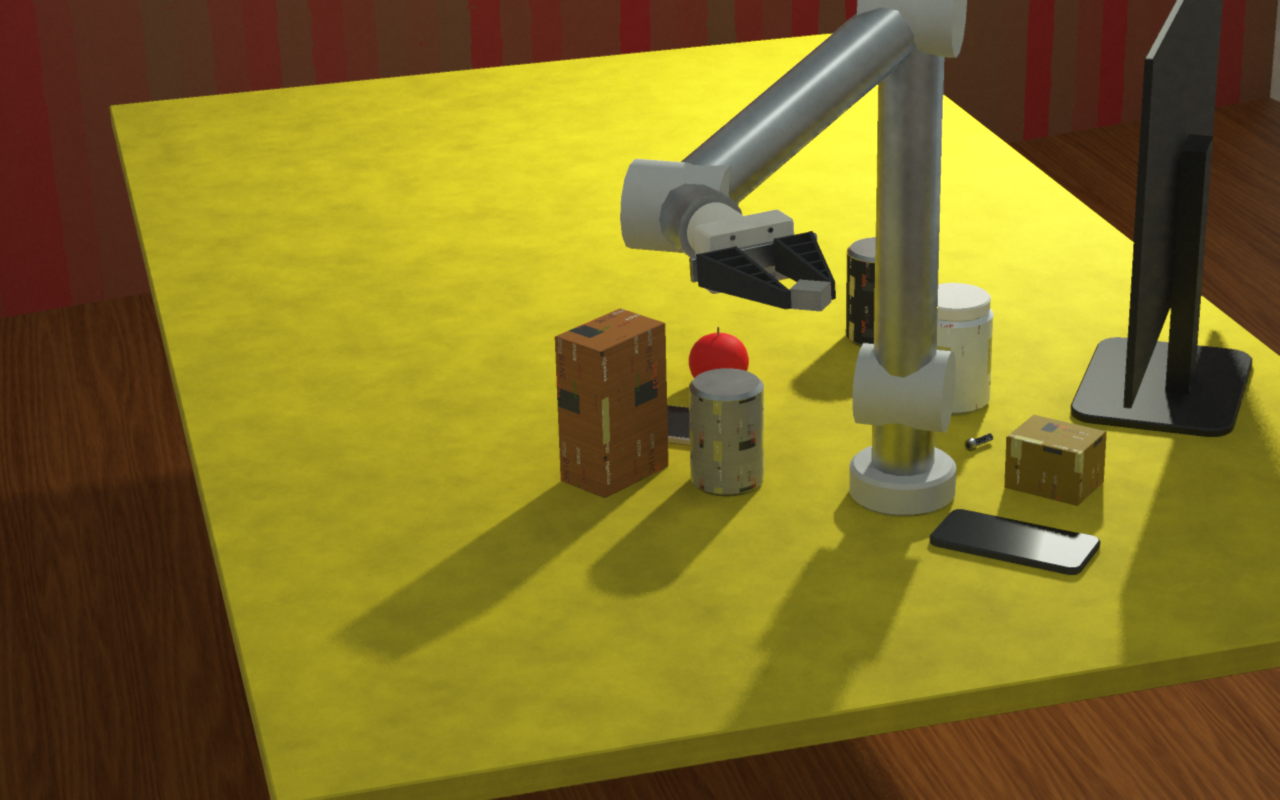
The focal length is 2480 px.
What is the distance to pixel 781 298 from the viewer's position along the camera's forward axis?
6.385ft

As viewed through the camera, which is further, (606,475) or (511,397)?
(511,397)

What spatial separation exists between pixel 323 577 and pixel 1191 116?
1027 mm

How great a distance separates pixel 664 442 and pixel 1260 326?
2.93 meters

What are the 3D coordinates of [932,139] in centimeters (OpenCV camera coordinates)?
(26.9, -24.0, 228.3)

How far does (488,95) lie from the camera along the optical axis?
12.136 feet

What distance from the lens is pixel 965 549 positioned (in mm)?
2342

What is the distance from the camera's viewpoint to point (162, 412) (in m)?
4.89

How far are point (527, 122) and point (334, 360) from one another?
2.859ft

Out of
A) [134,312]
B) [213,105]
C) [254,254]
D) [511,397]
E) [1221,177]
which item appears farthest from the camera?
[1221,177]

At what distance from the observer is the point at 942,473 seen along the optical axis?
7.947 feet

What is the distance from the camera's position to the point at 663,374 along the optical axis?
2.48 meters

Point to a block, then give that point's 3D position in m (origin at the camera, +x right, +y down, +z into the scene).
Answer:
[810, 295], at (0.133, -0.082, 1.938)

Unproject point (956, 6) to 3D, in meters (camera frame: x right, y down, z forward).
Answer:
(0.284, -0.353, 2.226)

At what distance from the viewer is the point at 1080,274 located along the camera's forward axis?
9.794 feet

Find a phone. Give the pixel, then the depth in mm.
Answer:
(1015,541), 2346 mm

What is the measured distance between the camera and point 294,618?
7.420 ft

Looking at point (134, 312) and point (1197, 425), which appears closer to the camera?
point (1197, 425)

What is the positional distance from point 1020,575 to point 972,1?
3964 mm
